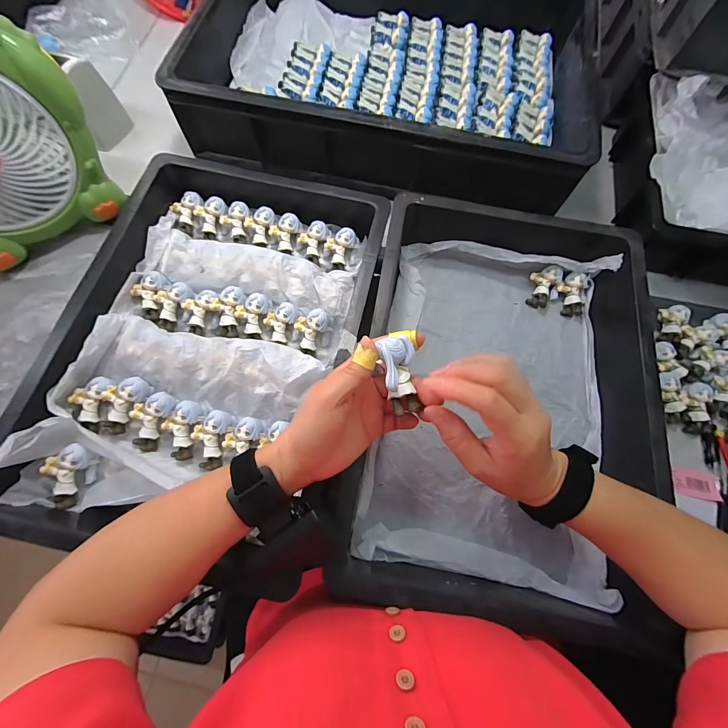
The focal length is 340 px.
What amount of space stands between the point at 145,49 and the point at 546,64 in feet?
2.405

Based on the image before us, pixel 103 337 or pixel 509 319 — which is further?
pixel 509 319

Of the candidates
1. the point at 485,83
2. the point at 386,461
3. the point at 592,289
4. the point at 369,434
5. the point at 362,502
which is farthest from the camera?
the point at 485,83

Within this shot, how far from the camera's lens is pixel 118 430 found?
37.9 centimetres

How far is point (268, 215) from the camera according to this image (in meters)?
0.455

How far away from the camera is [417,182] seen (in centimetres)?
50.5

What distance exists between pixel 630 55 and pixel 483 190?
0.377m

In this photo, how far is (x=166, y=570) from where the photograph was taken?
0.795 feet

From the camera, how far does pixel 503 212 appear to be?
0.436 metres

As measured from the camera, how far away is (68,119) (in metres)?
0.404

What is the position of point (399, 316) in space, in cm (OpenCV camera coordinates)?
(4.8, -6.5, 46.9)

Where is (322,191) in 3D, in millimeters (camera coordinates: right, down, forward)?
(-53, -219, 432)

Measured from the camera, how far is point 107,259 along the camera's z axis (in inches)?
15.51

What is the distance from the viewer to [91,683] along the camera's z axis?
0.662 ft

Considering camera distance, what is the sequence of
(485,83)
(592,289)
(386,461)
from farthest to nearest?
1. (485,83)
2. (592,289)
3. (386,461)

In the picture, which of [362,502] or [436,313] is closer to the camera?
[362,502]

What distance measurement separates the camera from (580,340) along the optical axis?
46.4cm

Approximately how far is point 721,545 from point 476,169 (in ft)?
1.525

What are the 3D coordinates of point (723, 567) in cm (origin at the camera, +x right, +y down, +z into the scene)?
(24.6, 14.0, 23.4)

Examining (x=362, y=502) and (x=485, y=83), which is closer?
(x=362, y=502)

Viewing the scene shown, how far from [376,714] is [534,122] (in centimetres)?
72.3

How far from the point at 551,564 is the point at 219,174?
2.032 ft
